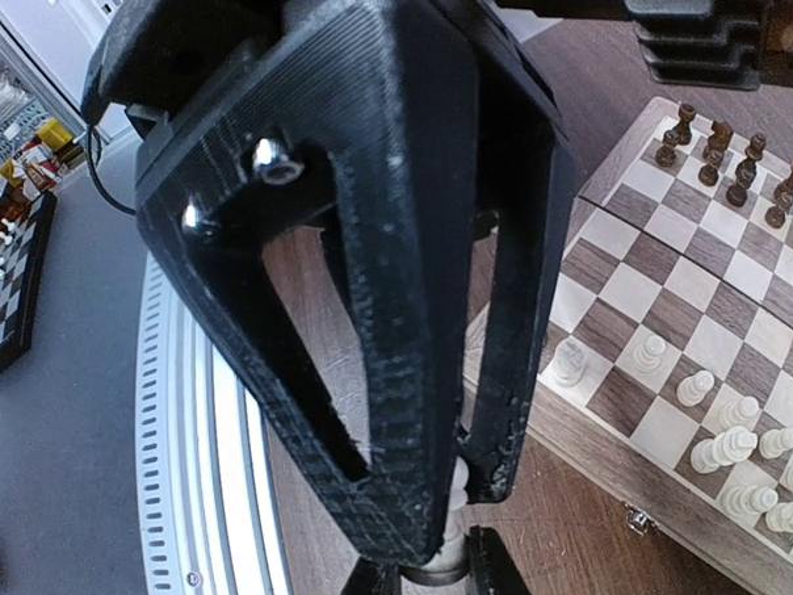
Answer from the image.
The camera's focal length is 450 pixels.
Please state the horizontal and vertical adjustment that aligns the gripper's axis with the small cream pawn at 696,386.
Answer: 134 millimetres right, then 26 millimetres down
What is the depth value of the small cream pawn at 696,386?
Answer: 195 millimetres
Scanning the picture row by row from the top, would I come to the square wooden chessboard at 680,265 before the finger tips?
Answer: yes
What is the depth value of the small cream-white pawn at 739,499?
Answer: 167 millimetres
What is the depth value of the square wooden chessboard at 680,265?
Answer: 246 millimetres
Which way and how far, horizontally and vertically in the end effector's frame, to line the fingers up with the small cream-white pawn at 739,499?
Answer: 152 millimetres right, then 65 millimetres down
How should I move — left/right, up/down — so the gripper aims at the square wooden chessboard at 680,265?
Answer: 156 millimetres right, then 14 millimetres up
